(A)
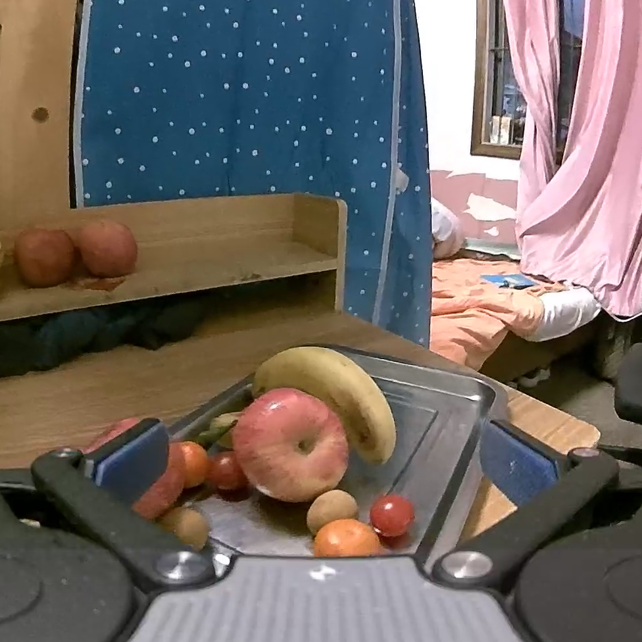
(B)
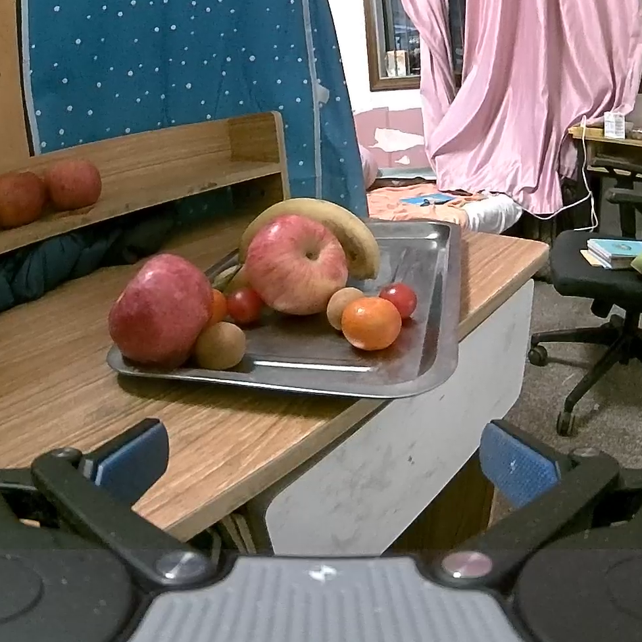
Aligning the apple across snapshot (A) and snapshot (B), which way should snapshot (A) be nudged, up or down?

Up.

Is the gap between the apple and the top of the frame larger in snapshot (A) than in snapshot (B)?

Yes.

